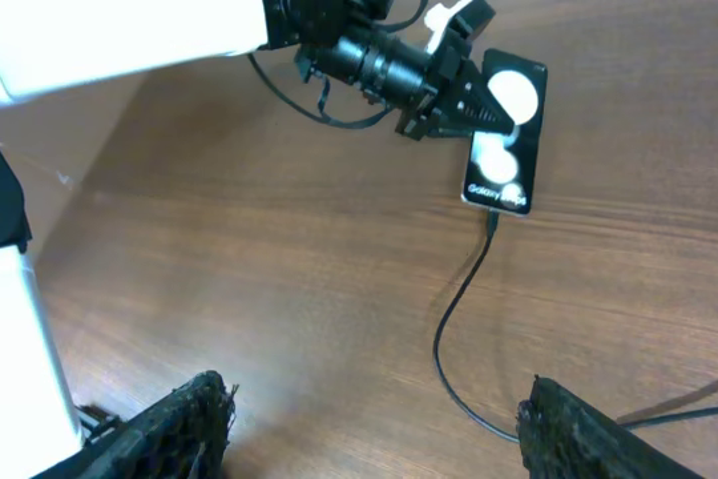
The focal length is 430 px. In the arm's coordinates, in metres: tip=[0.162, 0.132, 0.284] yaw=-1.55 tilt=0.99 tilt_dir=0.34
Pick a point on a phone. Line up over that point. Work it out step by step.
Phone: at (521, 147)
Going straight down, the gripper lands at: (543, 447)
Gap right in the picture ~ 0.027 m (measured parallel to the ground, though from here the point appears left of the landing spot)
Gap up in the picture ~ 0.265 m
Picture right, in the arm's axes = (cos(yaw), sin(yaw)) = (cos(-1.55), sin(-1.55)) = (0.021, -1.000)
Picture up, in the arm's axes = (-sin(yaw), cos(yaw)) = (1.000, 0.021)
Move = gap right * picture right + gap up * picture up = 0.027 * (0.021, -1.000) + 0.265 * (1.000, 0.021) = (0.266, -0.021) m
Target = tip + move = (0.162, 0.132) + (0.266, -0.021) = (0.428, 0.111) m
Length of the move = sqrt(0.266**2 + (-0.021)**2) = 0.267 m
Lined up to begin with (within 0.02 m)? 0.267 >= 0.02, so no
